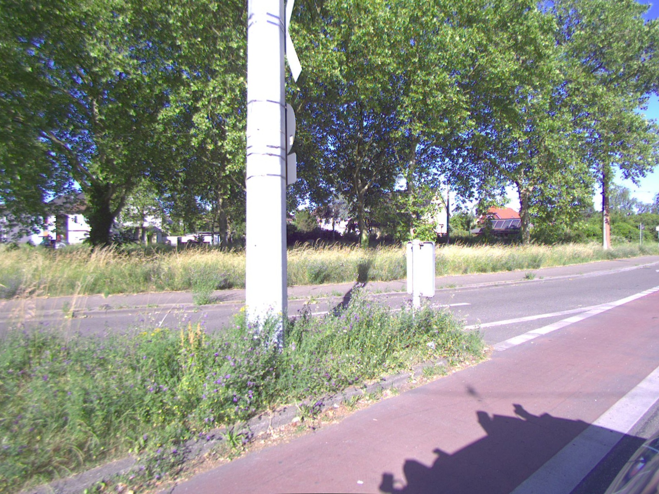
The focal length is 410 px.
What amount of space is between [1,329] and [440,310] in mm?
8660

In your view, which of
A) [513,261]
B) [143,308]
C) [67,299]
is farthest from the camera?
[513,261]

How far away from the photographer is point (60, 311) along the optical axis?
8.82m

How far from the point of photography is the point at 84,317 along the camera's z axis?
868cm

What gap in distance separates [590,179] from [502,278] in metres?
12.4

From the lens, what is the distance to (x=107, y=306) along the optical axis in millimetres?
9322

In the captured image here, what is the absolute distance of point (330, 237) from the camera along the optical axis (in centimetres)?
5964

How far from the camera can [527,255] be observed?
62.6ft

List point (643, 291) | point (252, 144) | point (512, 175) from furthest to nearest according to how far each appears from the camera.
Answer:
point (512, 175)
point (643, 291)
point (252, 144)

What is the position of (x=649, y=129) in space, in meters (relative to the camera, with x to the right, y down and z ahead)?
(17.04, -6.01, 21.83)

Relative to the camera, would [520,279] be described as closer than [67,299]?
No

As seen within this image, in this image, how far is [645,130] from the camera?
21935mm

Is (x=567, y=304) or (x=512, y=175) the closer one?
(x=567, y=304)

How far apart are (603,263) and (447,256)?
1143cm

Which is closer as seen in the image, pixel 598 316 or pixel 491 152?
pixel 598 316

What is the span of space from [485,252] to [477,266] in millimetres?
1743

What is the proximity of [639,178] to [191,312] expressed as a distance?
30072mm

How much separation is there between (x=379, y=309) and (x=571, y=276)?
11.5 metres

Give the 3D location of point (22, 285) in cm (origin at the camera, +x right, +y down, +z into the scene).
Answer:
(-800, 95, 1062)

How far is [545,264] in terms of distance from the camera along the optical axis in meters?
20.1

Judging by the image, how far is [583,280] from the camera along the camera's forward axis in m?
15.3

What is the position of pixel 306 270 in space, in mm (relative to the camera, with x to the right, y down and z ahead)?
(-796, 754, 13854)

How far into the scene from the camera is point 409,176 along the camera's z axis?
948 inches
